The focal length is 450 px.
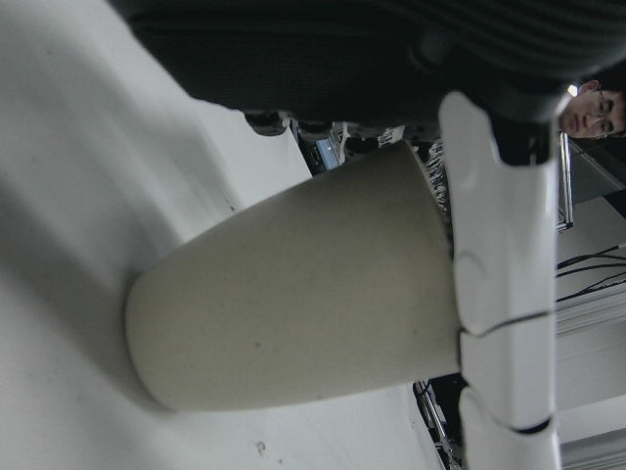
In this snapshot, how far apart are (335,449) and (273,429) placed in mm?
112

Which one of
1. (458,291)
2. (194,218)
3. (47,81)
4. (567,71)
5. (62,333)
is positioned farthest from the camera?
(194,218)

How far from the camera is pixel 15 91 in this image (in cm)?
14.0

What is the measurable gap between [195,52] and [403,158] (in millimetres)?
58

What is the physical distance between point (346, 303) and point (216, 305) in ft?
0.125

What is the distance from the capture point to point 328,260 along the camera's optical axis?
111mm

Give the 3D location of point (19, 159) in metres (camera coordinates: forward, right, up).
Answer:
(0.133, -0.087, 0.022)

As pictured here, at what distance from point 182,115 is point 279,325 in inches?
7.22

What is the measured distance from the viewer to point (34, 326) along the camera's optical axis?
0.392ft

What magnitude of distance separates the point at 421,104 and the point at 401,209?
0.026 metres

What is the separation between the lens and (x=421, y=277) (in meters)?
0.106

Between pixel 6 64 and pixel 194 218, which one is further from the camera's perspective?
pixel 194 218

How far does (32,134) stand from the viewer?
5.57 inches

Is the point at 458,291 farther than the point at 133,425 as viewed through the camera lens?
No

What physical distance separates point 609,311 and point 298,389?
0.812m

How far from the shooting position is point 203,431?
0.582 feet

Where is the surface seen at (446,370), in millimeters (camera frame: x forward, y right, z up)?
(116, 34, -35)

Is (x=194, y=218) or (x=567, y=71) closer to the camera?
(x=567, y=71)

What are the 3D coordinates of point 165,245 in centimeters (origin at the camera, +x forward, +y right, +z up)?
(19.6, -6.4, -0.5)

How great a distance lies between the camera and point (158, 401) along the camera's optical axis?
157 mm

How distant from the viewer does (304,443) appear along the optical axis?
0.903 feet

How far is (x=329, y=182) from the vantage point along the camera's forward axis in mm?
122

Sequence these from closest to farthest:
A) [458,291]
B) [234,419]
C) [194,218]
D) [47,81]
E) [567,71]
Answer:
1. [567,71]
2. [458,291]
3. [47,81]
4. [234,419]
5. [194,218]
